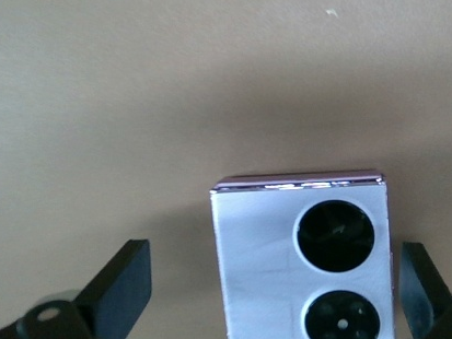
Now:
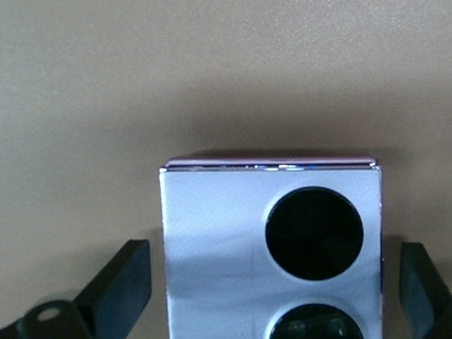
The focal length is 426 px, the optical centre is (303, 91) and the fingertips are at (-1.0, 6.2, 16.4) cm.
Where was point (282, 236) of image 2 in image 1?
[310, 239]
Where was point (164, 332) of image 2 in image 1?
[222, 316]
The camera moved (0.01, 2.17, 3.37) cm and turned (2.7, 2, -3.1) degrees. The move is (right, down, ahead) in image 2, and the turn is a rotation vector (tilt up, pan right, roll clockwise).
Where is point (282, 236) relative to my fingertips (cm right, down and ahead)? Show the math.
In image 1: (310, 239)
Lens distortion: small
Corrected for the turn = (310, 239) rotated by (-2.7, -2, 3.1) degrees = (286, 262)
Disparity in y = 262 − 236 = 26 px
Pixels from centre = 262 − 91 = 171 px
Depth = (focal length × move down − pixels from centre × move ahead) ÷ disparity = (426 × 2.17 − 171 × 3.37) ÷ 26 = (924.42 − 576.27) ÷ 26 = 348.15 ÷ 26 = 13.4 cm
Right of the camera = (x − centre x) × depth ÷ focal length = (282 − 303) × 13.4 ÷ 426 = -0.7 cm
Down from the camera = (y − centre y) × depth ÷ focal length = (236 − 91) × 13.4 ÷ 426 = 4.6 cm
From the fingertips = (right, down, depth) − fingertips = (-0.7, 4.6, 13.4) − (-1.0, 6.2, 16.4) = (0.3, -1.6, -3.0) cm
Between the fingers? no
